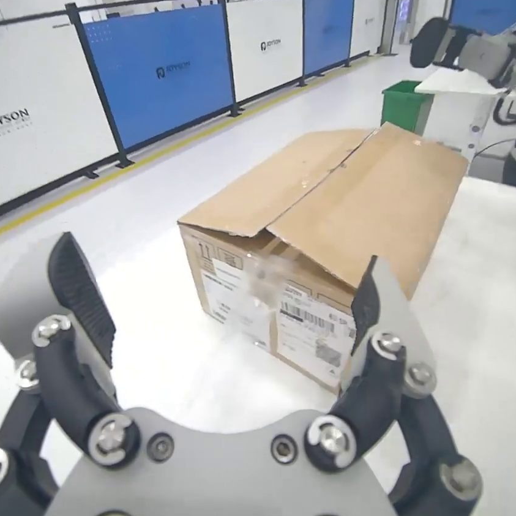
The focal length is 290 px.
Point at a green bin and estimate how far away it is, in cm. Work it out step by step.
Location: (400, 98)
Edges: (383, 97), (429, 111)
Apparent span = sqrt((429 - 383)^2 + (111 - 97)^2) = 48 px
True span ≈ 29.6 cm
Depth = focal length * true span / apparent span = 290 * 29.6 / 48 = 178.8 cm
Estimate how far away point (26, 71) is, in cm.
179.1
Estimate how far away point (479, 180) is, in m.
0.59
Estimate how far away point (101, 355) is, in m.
0.09
